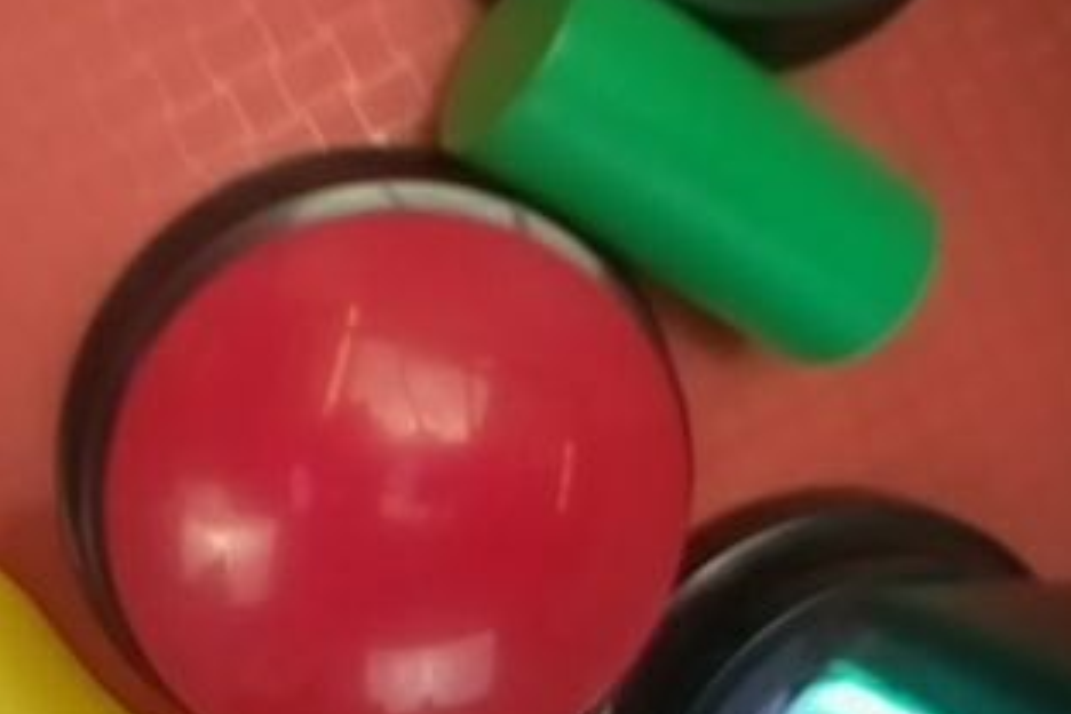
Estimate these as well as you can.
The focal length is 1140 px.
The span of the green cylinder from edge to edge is 1.1 in.
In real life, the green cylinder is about 2.6 in long.
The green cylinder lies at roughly 5.1 in from the camera.
